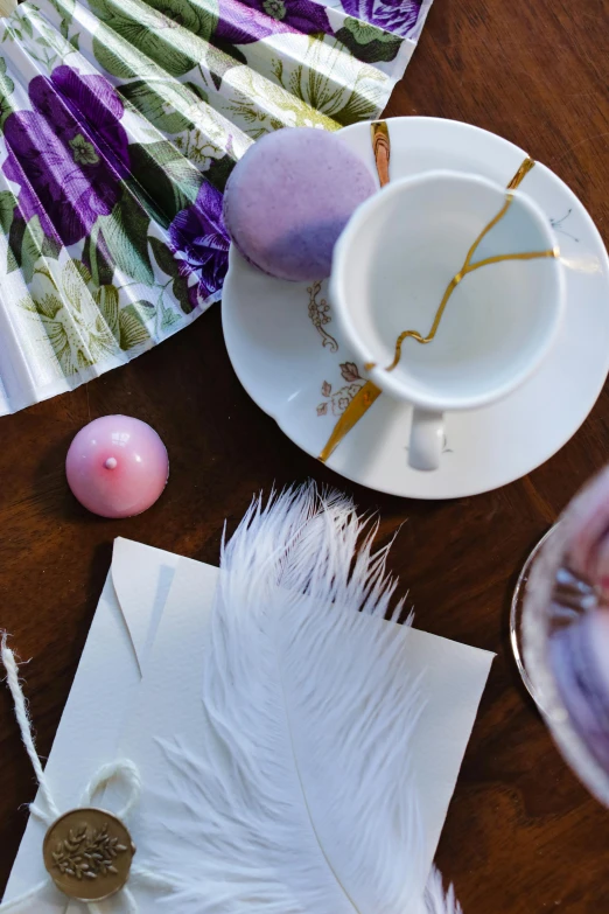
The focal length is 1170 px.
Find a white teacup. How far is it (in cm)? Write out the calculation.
Pixel: (419, 279)
Edge pixels: (435, 468), (452, 172)
Apparent span = sqrt((452 - 435)^2 + (468 - 172)^2) = 296 px
Real span ≈ 8.6 cm
Distance from the camera = focal length * real span / apparent span = 1170 * 8.6 / 296 = 34.0 cm
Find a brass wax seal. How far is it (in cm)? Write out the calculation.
Pixel: (88, 853)
Edge pixels: (71, 810), (104, 898)
Apparent span = sqrt((104 - 71)^2 + (898 - 810)^2) = 94 px
Real span ≈ 3.0 cm
Distance from the camera = focal length * real span / apparent span = 1170 * 3.0 / 94 = 37.3 cm
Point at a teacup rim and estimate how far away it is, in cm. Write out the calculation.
Pixel: (359, 346)
Edge pixels: (404, 178), (476, 406)
Apparent span = sqrt((476 - 404)^2 + (406 - 178)^2) = 239 px
Real span ≈ 6.7 cm
Distance from the camera = focal length * real span / apparent span = 1170 * 6.7 / 239 = 32.8 cm
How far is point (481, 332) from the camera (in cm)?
34.6
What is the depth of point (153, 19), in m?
0.398
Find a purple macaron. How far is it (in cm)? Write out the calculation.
Pixel: (294, 201)
Edge pixels: (258, 267), (331, 133)
Apparent span = sqrt((331 - 258)^2 + (267 - 133)^2) = 153 px
Real span ≈ 4.6 cm
Distance from the camera = focal length * real span / apparent span = 1170 * 4.6 / 153 = 35.2 cm
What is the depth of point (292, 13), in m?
0.400
